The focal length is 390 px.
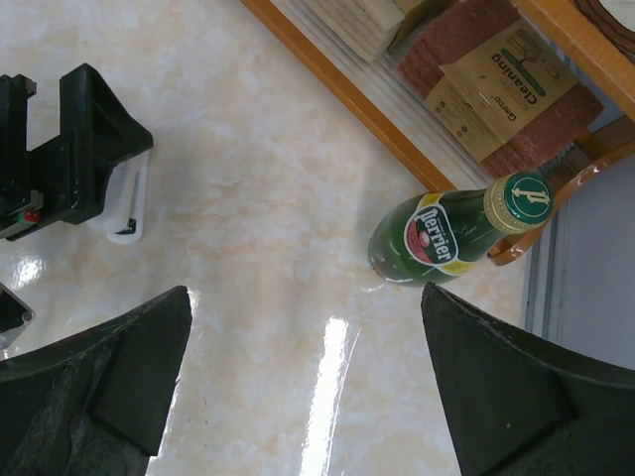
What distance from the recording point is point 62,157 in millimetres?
214

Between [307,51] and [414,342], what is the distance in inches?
10.79

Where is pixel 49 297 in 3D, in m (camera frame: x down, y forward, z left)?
(0.047, 0.318, 0.222)

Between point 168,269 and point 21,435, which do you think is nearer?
point 21,435

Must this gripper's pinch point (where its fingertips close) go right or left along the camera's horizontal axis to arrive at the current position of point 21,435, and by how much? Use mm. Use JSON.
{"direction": "left", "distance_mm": 43}

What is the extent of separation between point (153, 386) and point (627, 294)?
368mm

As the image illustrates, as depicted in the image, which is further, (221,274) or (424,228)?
(221,274)

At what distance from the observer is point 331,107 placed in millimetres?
377

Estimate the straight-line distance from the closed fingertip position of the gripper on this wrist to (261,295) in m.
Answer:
0.20

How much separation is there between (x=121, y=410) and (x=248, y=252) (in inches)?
9.97

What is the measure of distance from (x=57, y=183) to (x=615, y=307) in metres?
0.42

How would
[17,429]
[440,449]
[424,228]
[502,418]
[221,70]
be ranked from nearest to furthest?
[17,429] → [502,418] → [424,228] → [440,449] → [221,70]

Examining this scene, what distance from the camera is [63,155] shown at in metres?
0.21

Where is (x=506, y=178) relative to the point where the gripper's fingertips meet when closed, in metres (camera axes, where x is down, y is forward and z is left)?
(-0.049, 0.030, -0.091)

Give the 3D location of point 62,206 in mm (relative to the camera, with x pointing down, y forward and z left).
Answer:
(-18, 204, 136)

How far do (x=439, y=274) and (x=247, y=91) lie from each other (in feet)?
0.81

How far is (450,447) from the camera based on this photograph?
0.33 metres

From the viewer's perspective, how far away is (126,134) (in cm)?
27.5

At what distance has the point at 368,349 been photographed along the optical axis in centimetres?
34.1

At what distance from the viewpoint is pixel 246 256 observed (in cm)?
34.3

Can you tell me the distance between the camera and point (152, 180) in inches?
13.56

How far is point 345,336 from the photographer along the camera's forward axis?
34.1 centimetres

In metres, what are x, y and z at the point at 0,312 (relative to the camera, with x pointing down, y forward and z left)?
(0.036, 0.192, 0.158)

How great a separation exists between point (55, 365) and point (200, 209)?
281 mm

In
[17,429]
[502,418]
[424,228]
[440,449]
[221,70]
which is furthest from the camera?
[221,70]

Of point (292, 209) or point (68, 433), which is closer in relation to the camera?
point (68, 433)

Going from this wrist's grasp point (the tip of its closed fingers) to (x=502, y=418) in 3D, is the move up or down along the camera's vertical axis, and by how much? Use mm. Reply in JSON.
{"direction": "down", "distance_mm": 20}
